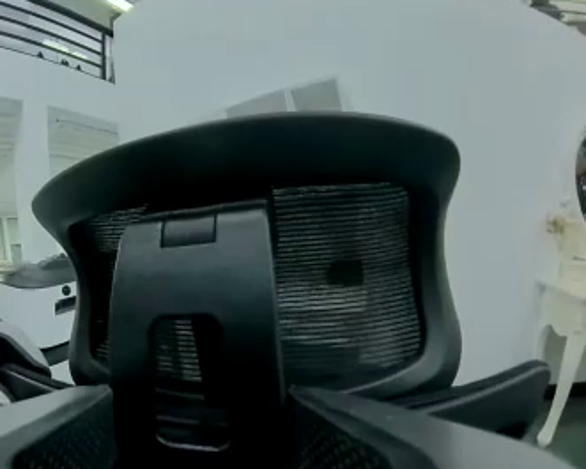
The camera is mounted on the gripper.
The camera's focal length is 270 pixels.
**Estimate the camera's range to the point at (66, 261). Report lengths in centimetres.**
103.0 centimetres.

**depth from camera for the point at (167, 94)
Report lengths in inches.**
77.5 inches.

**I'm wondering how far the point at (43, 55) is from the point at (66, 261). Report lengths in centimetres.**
228.1 centimetres.

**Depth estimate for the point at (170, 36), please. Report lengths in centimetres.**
193.8 centimetres.

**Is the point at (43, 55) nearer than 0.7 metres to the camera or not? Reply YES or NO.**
NO.

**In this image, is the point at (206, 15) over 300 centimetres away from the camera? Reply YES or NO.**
NO.

